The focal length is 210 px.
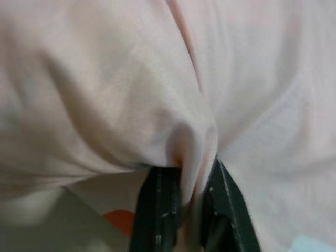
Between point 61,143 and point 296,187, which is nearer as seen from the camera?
point 61,143

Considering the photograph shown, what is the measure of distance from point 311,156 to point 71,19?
0.404ft

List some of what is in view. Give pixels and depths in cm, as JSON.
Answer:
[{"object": "pillow cloth", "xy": [191, 149], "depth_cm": 6.9}]

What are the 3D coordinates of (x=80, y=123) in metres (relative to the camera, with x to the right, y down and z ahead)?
(-0.028, -0.001, 0.066)

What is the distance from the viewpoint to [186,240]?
3.14 inches

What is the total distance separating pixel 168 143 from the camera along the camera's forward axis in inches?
2.72

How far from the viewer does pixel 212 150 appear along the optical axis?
0.07m

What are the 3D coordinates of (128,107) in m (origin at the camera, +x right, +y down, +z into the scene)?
(-0.012, -0.006, 0.065)

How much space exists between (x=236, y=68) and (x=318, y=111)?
0.174 ft

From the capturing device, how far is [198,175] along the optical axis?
0.07 metres

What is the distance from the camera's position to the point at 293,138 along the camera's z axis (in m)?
0.11

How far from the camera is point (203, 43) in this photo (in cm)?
8.5

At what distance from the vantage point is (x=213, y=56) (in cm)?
8.8

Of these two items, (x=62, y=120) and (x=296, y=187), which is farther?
(x=296, y=187)

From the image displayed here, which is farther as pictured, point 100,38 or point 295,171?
point 295,171

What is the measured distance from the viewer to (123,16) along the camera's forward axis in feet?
0.21

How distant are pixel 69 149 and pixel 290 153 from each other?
101mm
